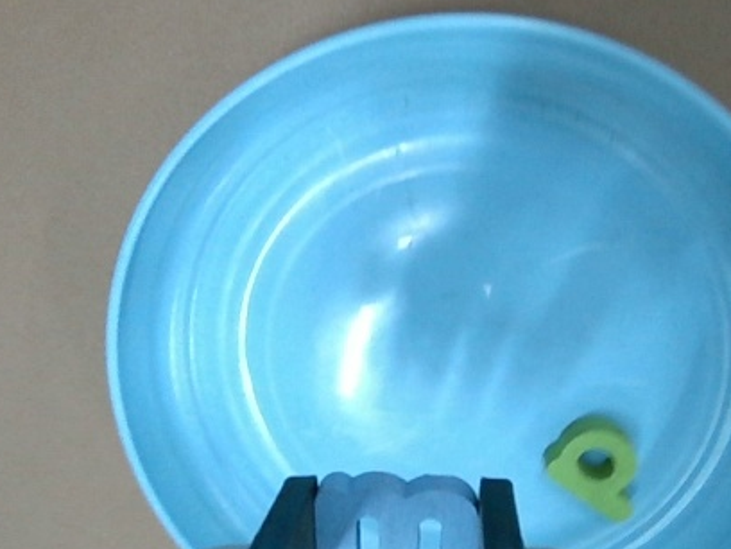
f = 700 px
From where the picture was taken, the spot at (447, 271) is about 19.9 cm away.
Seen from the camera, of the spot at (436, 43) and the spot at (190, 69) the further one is the spot at (190, 69).
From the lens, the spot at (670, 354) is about 19.2 cm away.
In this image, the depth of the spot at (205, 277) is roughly 21.0 cm.
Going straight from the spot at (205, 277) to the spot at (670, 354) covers 13.8 cm.
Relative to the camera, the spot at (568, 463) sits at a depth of 20.1 cm.
